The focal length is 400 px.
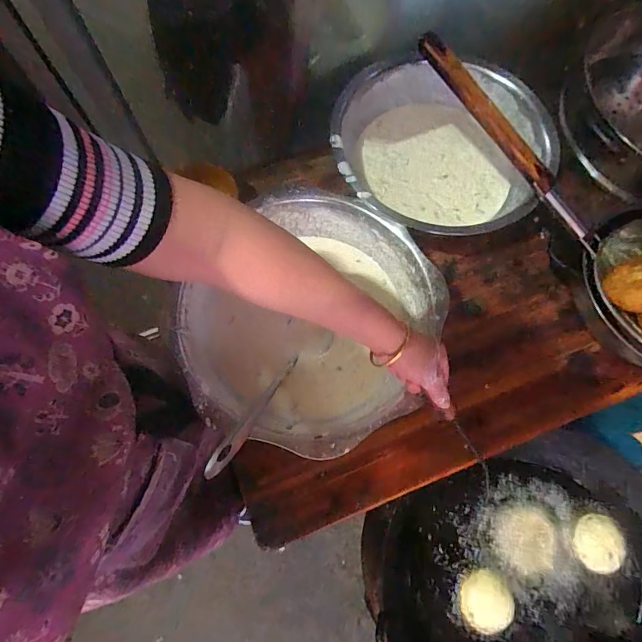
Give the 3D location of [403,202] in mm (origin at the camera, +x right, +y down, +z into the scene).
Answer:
(134, -194, 661)

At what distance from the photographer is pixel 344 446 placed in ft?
1.536

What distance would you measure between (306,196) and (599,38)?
2.367 ft

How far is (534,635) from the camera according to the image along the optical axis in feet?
1.988

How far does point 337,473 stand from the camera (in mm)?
550

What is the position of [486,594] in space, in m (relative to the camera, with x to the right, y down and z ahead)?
(0.249, 0.413, 0.609)

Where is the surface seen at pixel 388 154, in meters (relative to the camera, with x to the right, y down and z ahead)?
(0.115, -0.284, 0.689)

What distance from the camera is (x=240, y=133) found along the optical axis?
68.9 centimetres

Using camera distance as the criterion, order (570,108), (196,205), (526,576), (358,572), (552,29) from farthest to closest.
(358,572)
(552,29)
(570,108)
(526,576)
(196,205)

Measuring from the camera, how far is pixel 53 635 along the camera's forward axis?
227mm

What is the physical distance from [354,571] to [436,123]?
1.162m

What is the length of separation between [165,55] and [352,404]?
0.584 meters

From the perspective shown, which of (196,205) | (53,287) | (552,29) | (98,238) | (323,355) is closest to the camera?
(53,287)

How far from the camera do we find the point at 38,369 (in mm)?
241

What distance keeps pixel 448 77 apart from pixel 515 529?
2.251 feet

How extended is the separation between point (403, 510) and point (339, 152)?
0.598 m

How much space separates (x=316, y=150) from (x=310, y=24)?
0.293 m

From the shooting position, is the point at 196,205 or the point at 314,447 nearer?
the point at 196,205

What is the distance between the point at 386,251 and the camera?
59.1 centimetres

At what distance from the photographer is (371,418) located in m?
0.488

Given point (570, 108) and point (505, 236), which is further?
point (570, 108)

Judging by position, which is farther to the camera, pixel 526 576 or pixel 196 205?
pixel 526 576

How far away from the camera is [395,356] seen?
0.434 metres
